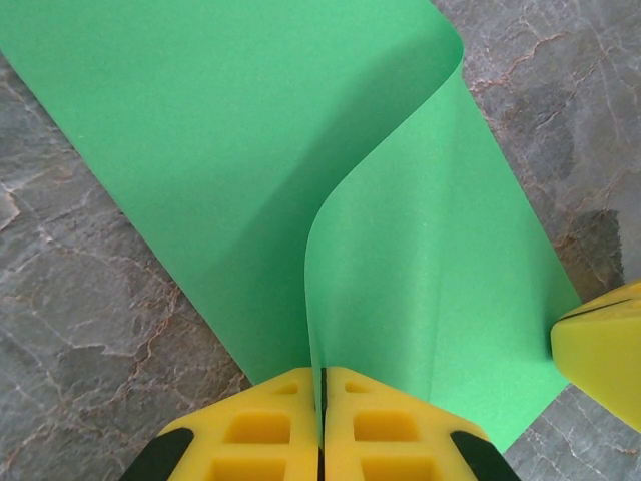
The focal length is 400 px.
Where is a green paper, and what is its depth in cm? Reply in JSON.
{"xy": [230, 119], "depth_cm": 9.1}
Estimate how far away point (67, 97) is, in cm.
8.1
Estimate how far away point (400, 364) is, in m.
0.10
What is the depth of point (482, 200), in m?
0.11
